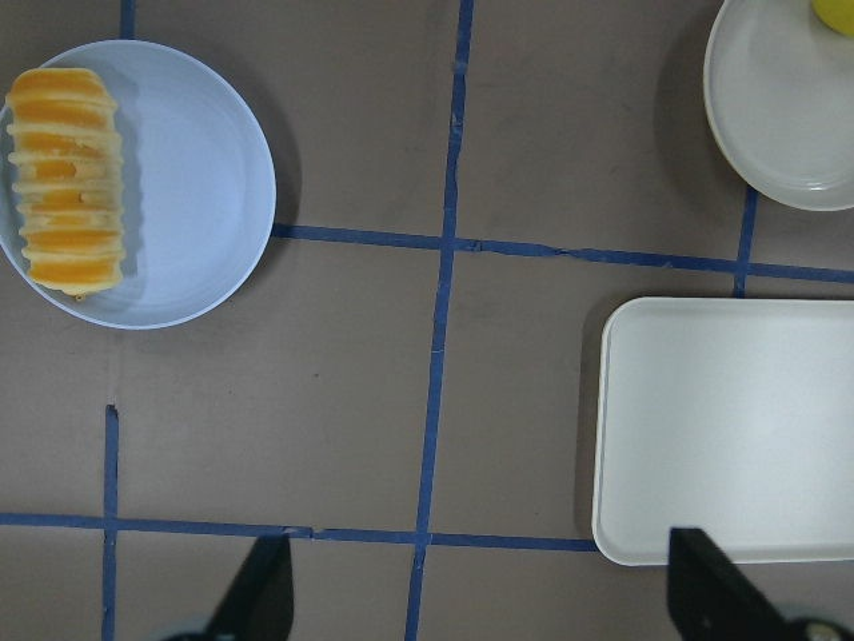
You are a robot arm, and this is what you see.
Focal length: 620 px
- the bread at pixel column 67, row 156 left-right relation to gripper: left
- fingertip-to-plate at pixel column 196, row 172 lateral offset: 0.186 meters to the left
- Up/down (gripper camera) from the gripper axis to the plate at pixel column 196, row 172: up
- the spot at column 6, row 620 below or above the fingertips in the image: below
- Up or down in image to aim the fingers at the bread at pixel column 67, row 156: up
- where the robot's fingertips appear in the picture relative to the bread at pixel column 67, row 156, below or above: below
